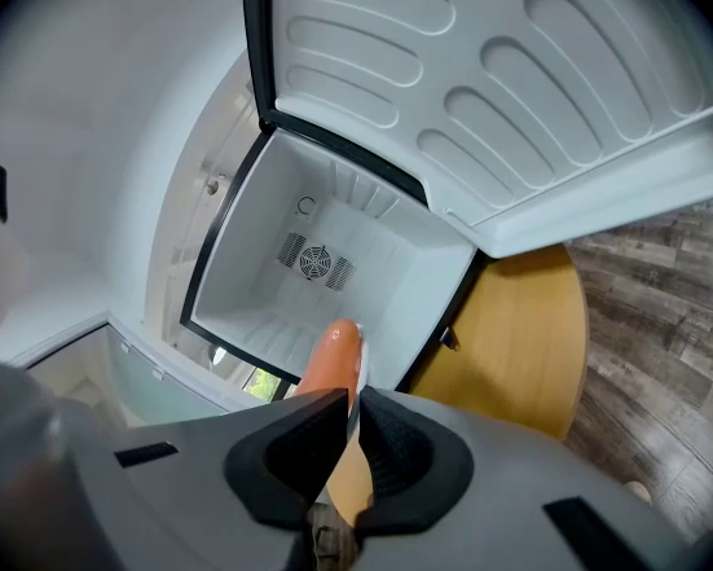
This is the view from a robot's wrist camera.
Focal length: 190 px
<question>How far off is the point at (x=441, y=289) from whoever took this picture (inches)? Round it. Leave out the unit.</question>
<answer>14</answer>
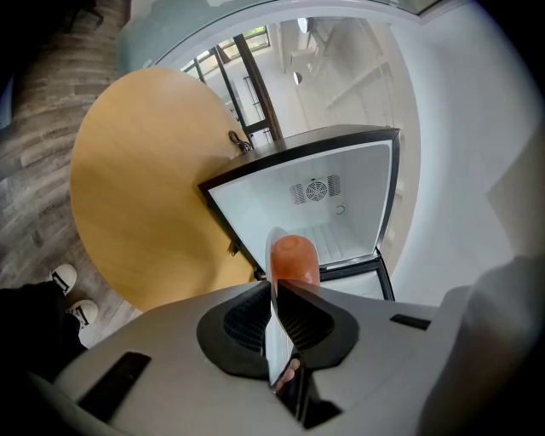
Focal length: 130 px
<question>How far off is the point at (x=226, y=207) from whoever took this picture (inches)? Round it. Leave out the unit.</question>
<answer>13</answer>
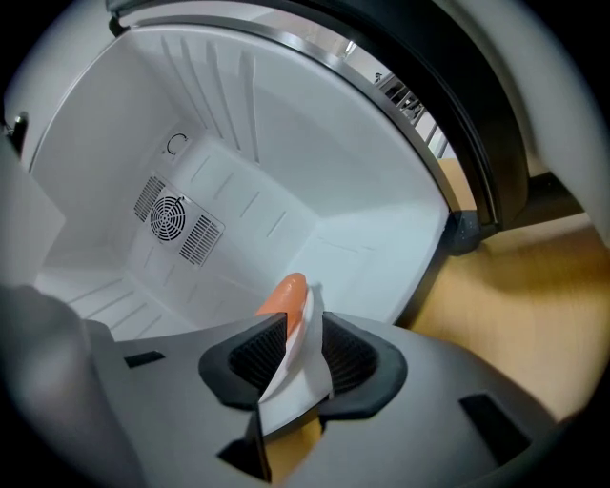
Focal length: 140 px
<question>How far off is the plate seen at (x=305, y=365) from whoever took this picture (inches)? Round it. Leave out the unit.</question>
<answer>4</answer>
